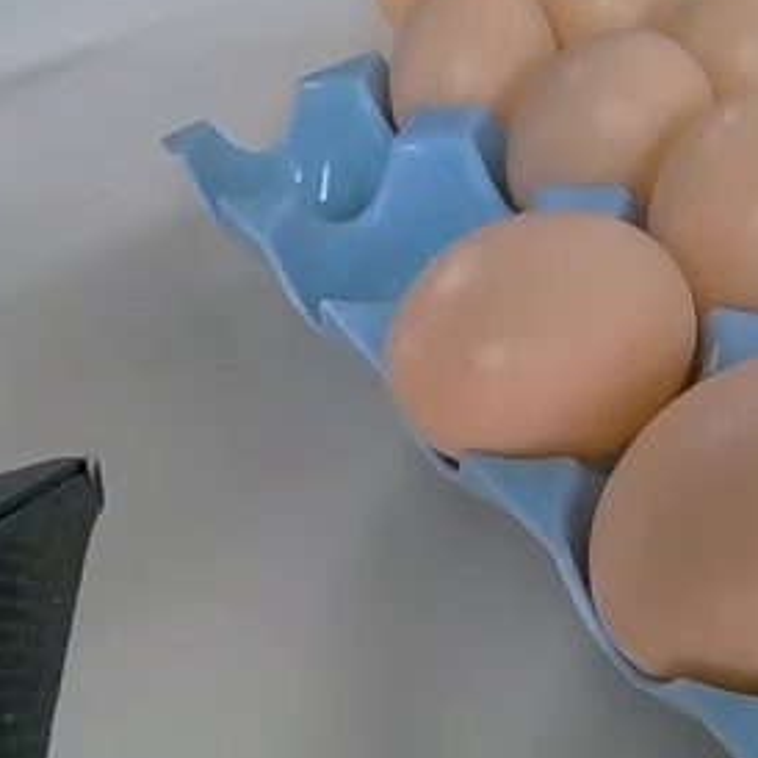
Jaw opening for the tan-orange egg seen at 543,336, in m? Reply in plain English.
A gripper closing on the tan-orange egg seen at 543,336 needs an opening of about 0.044 m.
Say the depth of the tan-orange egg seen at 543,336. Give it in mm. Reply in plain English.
The depth of the tan-orange egg seen at 543,336 is 152 mm.
